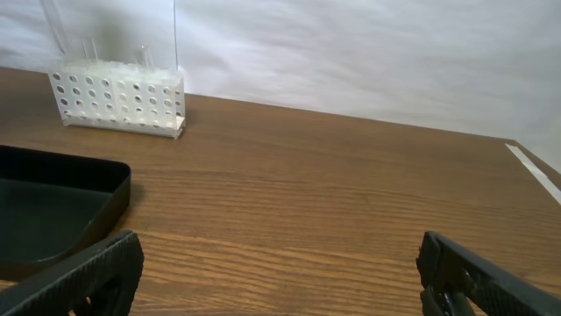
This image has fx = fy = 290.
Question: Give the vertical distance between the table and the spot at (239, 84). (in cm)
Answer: It's 3.4 cm up.

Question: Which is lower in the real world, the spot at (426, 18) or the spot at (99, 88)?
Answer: It's the spot at (99, 88).

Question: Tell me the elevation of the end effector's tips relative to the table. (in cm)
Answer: I'd estimate 17.0 cm.

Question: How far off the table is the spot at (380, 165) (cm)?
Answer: It's 0.0 cm up.

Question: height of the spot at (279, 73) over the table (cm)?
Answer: Its height is 7.0 cm.

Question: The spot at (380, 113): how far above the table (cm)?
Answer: It's 1.8 cm up.

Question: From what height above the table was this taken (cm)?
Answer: It's 24.8 cm up.

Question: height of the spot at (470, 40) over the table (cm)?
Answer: Its height is 19.0 cm.

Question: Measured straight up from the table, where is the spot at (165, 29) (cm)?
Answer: Its height is 12.1 cm.

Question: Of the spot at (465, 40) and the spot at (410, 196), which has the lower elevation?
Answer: It's the spot at (410, 196).

